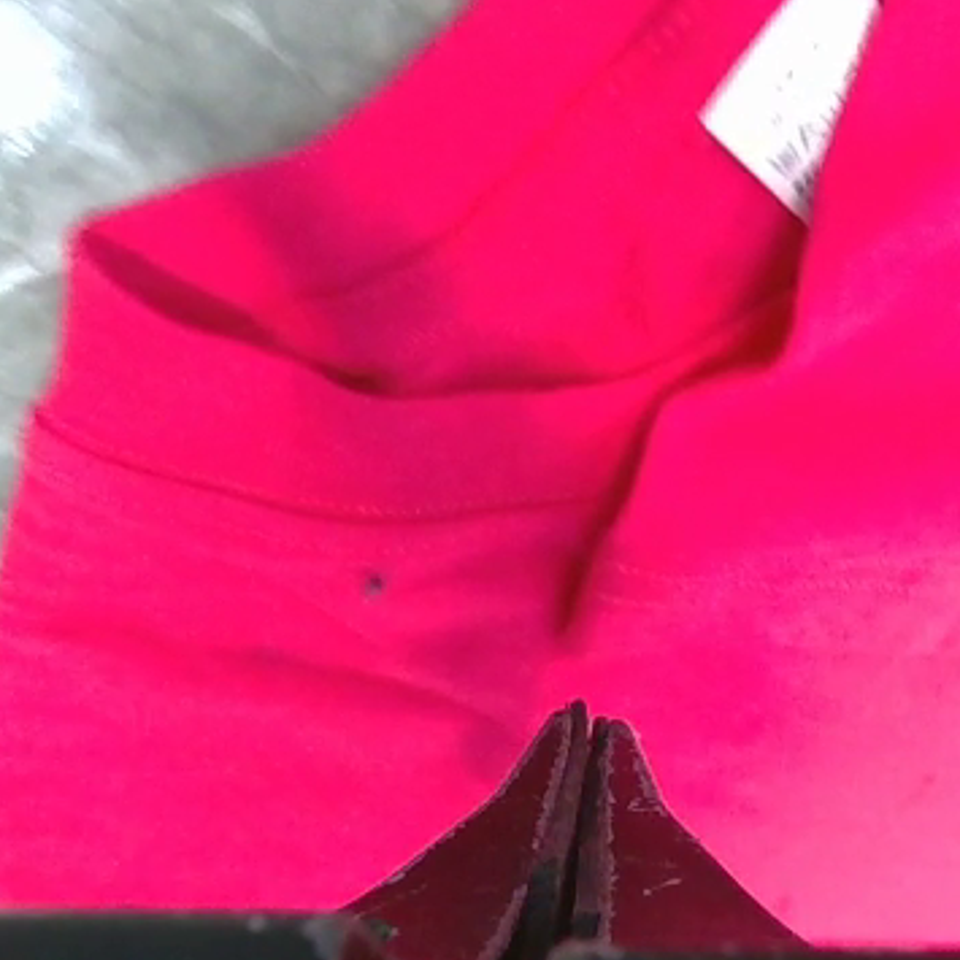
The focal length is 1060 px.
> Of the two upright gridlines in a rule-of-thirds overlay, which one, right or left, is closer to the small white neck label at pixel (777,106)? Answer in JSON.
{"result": "right"}
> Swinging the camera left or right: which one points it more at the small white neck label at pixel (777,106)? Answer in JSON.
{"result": "right"}
